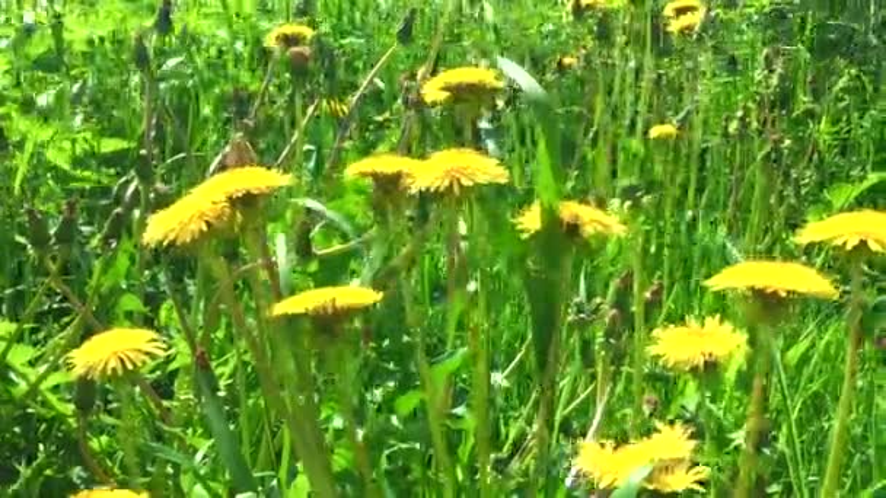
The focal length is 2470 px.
Does the surface at 334,332 appear deeper in the image than the surface at 810,406? (Y/N)
N.
need distance the yellow dandelion flower at 774,278 to the surface at 561,220
Measure in inches. Tell me briefly.
approx 3.1 inches
Find the real distance, not the image one, between the surface at 810,406 and the surface at 96,356. Measure in inches. Tell me briefly.
14.7 inches
Estimate depth: the yellow dandelion flower at 774,278. Measure in inches. Answer in a sentence.
It's about 32.0 inches away.
What's the distance from my viewpoint to the surface at 561,220 in inches? Tell me briefly.
33.5 inches from the camera.
